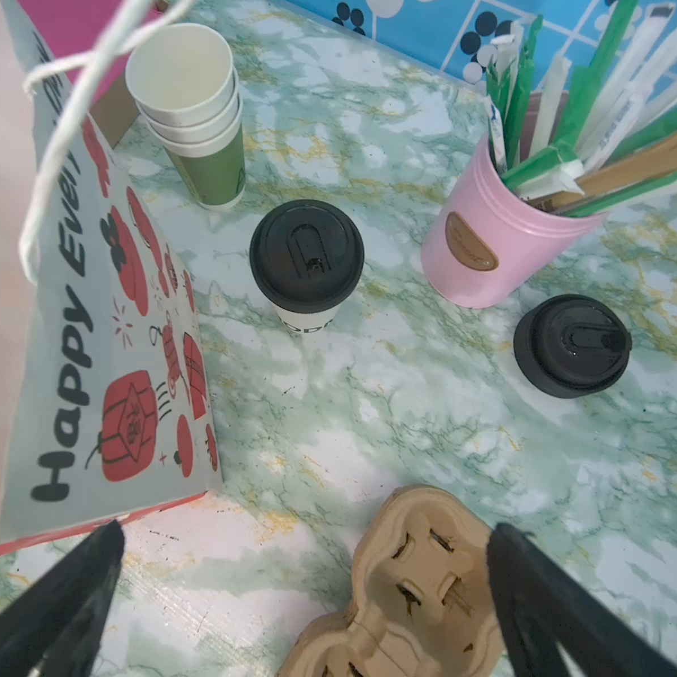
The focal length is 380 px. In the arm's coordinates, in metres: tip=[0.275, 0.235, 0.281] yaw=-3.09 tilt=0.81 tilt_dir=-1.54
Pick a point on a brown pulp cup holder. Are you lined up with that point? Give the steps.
Brown pulp cup holder: pixel (404, 585)
Spot straight below the gripper: (287, 497)
Gap right in the image: about 0.089 m
Gap up in the image: about -0.056 m
Image right, in the arm's axes = (cos(yaw), sin(yaw)) = (cos(-3.09), sin(-3.09)) = (-0.999, -0.052)
Image up, in the arm's axes = (-sin(yaw), cos(yaw)) = (0.052, -0.999)
Move = gap right * image right + gap up * image up = 0.089 * (-0.999, -0.052) + (-0.056) * (0.052, -0.999) = (-0.092, 0.051) m
New position = tip + move = (0.275, 0.235) + (-0.092, 0.051) = (0.183, 0.286) m
Distance to move = sqrt((-0.092)^2 + 0.051^2) = 0.105 m
Lined up (within 0.02 m)? 0.105 >= 0.02, so no
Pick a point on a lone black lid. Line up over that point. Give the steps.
Lone black lid: pixel (572, 346)
Spot straight below the gripper: (287, 497)
Gap right in the image: about 0.259 m
Gap up in the image: about 0.125 m
Image right, in the arm's axes = (cos(yaw), sin(yaw)) = (cos(-3.09), sin(-3.09)) = (-0.999, -0.052)
Image up, in the arm's axes = (-sin(yaw), cos(yaw)) = (0.052, -0.999)
Move = gap right * image right + gap up * image up = 0.259 * (-0.999, -0.052) + 0.125 * (0.052, -0.999) = (-0.252, -0.138) m
New position = tip + move = (0.275, 0.235) + (-0.252, -0.138) = (0.023, 0.097) m
Distance to move = sqrt((-0.252)^2 + (-0.138)^2) = 0.287 m
Lined up before the move (within 0.02 m)? 0.287 >= 0.02, so no
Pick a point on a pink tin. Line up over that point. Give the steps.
Pink tin: pixel (486, 246)
Spot straight below the gripper: (287, 497)
Gap right in the image: about 0.153 m
Gap up in the image: about 0.177 m
Image right, in the arm's axes = (cos(yaw), sin(yaw)) = (cos(-3.09), sin(-3.09)) = (-0.999, -0.052)
Image up, in the arm's axes = (-sin(yaw), cos(yaw)) = (0.052, -0.999)
Move = gap right * image right + gap up * image up = 0.153 * (-0.999, -0.052) + 0.177 * (0.052, -0.999) = (-0.144, -0.185) m
New position = tip + move = (0.275, 0.235) + (-0.144, -0.185) = (0.131, 0.050) m
Distance to move = sqrt((-0.144)^2 + (-0.185)^2) = 0.234 m
Lined up before the move (within 0.02 m)? 0.234 >= 0.02, so no
